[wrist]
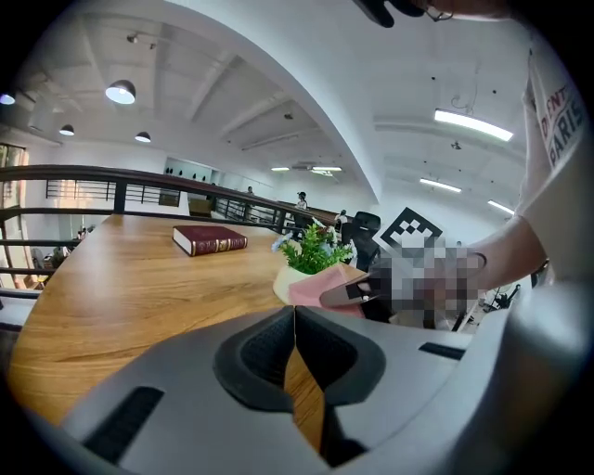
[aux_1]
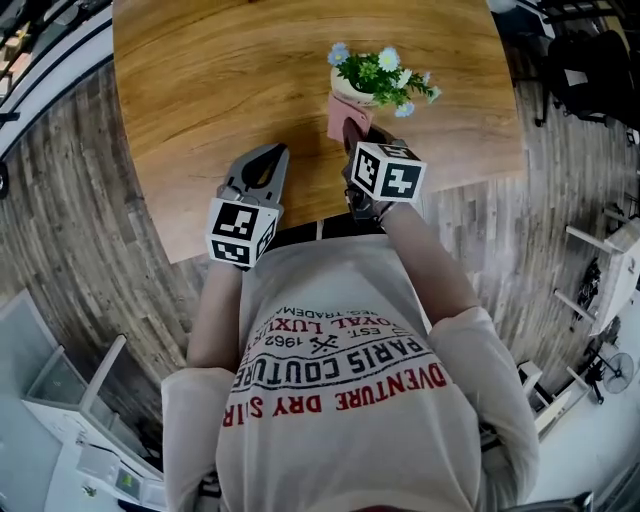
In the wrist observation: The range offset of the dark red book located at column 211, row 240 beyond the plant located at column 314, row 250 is 10.6cm.
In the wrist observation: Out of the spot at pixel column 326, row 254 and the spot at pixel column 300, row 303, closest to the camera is the spot at pixel column 300, row 303.
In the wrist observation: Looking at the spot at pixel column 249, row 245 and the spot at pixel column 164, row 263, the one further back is the spot at pixel column 249, row 245.
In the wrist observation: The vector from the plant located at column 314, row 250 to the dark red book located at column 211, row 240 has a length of 30.5cm.
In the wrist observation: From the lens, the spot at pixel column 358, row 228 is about 144.6cm away.
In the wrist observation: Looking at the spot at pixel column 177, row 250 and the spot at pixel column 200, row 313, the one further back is the spot at pixel column 177, row 250.
